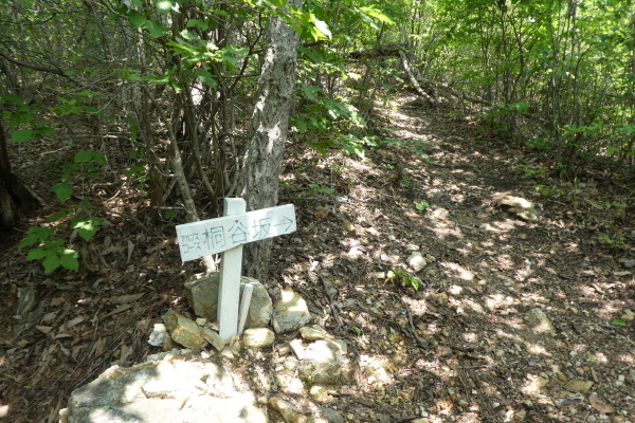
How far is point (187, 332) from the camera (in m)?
2.61
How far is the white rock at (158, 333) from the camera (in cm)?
267.0
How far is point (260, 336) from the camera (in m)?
2.81
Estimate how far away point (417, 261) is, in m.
4.19
